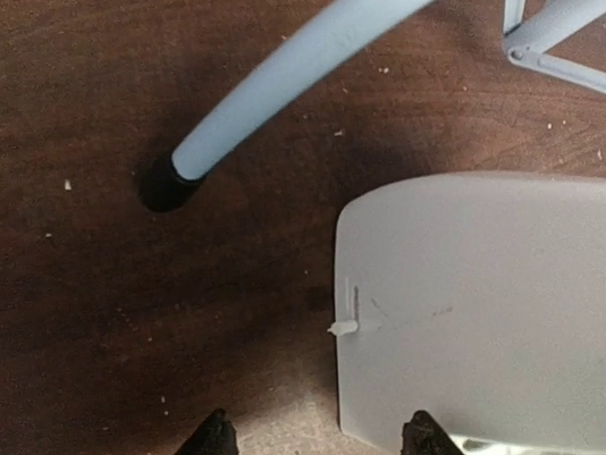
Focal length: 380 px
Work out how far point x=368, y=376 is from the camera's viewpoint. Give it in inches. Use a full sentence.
From the viewpoint of this photo, point x=368, y=376 is 5.3 in away.
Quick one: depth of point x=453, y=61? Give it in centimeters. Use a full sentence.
From the lens, point x=453, y=61 is about 20.0 cm away.
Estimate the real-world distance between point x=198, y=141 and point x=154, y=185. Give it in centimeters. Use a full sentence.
The 3D distance between point x=198, y=141 and point x=154, y=185 comes to 2.8 cm.
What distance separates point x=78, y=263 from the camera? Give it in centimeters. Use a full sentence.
Relative to the camera, point x=78, y=263 sits at a depth of 13.3 cm.
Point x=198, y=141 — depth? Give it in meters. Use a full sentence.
Point x=198, y=141 is at a depth of 0.113 m.
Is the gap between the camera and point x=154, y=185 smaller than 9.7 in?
Yes
